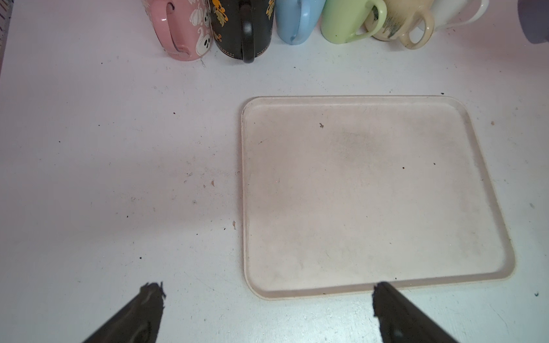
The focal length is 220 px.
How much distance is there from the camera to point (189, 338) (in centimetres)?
25.8

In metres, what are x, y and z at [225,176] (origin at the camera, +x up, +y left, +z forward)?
(-0.007, 0.072, 0.316)

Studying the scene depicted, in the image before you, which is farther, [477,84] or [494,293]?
[477,84]

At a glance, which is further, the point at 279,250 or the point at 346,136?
the point at 346,136

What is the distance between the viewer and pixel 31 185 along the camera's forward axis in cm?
28.7

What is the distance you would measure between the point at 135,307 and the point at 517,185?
0.524 m

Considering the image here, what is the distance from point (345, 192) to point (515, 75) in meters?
0.417

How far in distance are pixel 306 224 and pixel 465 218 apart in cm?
24.1

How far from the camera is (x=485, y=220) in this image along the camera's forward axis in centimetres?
33.5

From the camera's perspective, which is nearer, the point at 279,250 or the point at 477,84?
the point at 279,250

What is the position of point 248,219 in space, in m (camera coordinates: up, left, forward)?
(-0.062, 0.036, 0.301)

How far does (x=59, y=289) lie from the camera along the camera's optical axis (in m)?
0.257

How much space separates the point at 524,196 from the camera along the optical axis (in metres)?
0.356

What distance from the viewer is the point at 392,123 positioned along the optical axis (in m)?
0.367

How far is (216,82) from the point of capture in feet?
1.180

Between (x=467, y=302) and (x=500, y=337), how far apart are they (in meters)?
0.052

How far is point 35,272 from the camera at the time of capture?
260 millimetres
